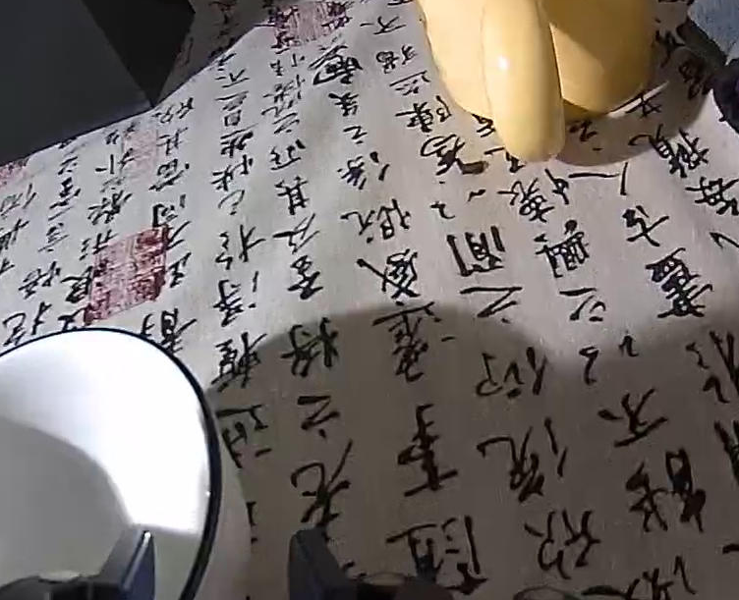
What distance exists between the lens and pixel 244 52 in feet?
1.335

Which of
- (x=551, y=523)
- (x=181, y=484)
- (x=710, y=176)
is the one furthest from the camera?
(x=710, y=176)

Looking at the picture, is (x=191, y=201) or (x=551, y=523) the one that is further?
(x=191, y=201)

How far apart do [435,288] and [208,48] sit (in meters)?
0.275

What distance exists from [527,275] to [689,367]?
62 mm

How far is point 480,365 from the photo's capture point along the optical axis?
0.213 m

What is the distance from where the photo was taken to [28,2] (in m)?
0.347

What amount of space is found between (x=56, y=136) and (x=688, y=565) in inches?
15.98

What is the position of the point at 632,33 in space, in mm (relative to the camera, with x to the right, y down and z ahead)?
(104, -102, 255)

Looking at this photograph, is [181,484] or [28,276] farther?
[28,276]

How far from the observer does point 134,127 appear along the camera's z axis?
1.273 ft

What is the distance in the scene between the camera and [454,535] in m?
0.179

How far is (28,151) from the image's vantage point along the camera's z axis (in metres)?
0.422

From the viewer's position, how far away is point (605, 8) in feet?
0.791

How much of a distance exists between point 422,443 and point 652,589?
7.6 cm

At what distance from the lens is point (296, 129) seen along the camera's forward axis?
12.86 inches

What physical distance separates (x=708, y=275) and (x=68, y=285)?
0.855 feet

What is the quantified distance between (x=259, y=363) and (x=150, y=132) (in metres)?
0.197

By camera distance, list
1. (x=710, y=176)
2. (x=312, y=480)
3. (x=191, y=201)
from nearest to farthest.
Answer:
(x=312, y=480) → (x=710, y=176) → (x=191, y=201)

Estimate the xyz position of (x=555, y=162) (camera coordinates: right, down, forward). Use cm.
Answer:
(7.0, -5.1, 26.4)

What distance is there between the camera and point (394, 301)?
242mm

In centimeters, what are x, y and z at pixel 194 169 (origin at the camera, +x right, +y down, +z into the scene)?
(-8.3, -6.4, 34.2)

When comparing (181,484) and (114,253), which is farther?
(114,253)
